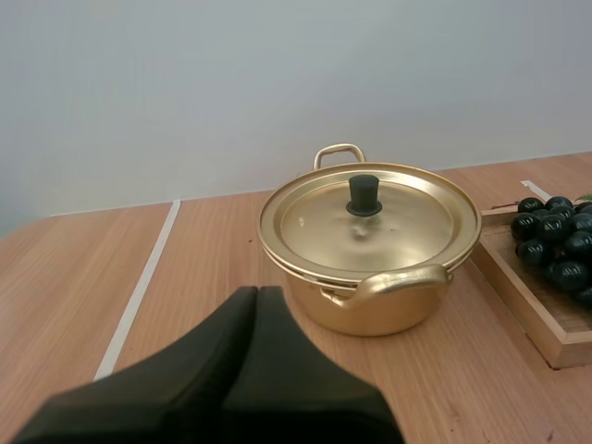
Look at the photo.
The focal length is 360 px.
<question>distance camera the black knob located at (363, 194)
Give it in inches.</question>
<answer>10.7 in</answer>
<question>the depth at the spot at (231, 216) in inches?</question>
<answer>17.8 in</answer>
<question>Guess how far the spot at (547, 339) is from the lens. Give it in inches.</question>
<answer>9.4 in</answer>
